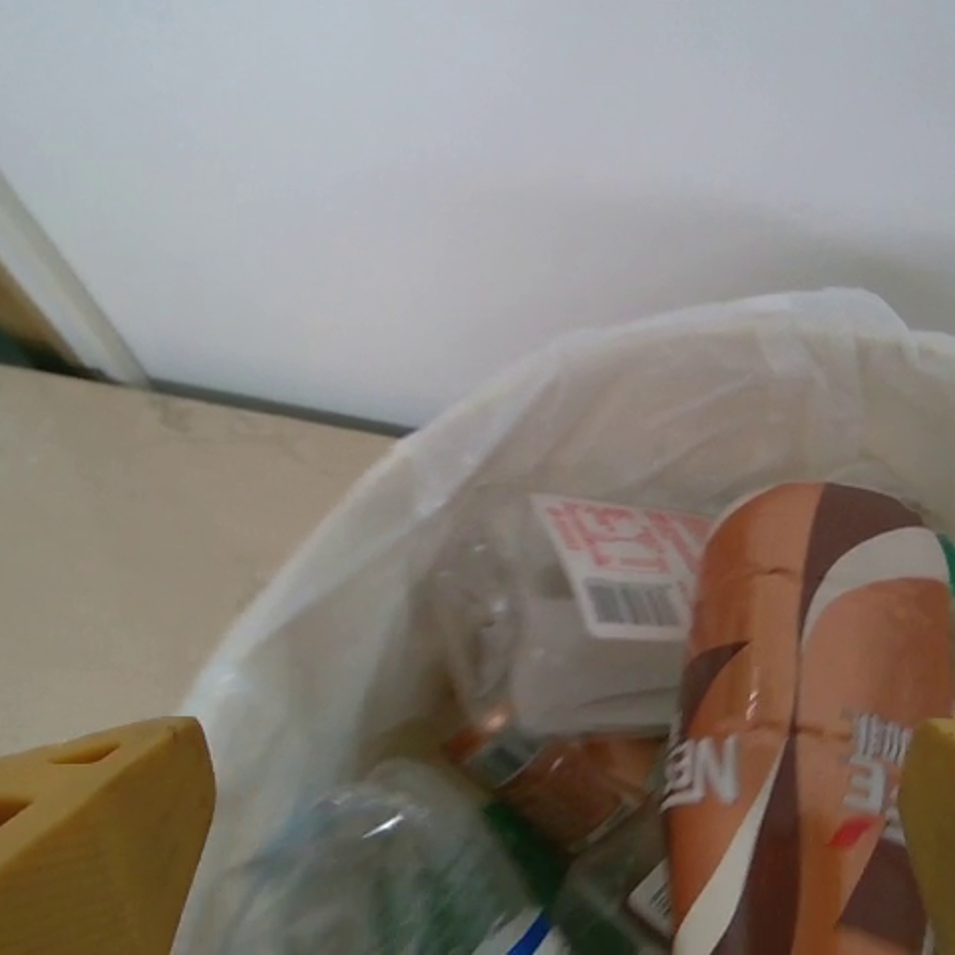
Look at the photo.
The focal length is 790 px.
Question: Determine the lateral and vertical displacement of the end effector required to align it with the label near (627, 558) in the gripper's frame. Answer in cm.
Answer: The sideways and vertical offset from the gripper's axis to the label near (627, 558) is 1.9 cm to the right and 4.4 cm down.

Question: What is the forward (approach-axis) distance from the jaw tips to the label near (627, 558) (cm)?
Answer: Around 11.2 cm to go.

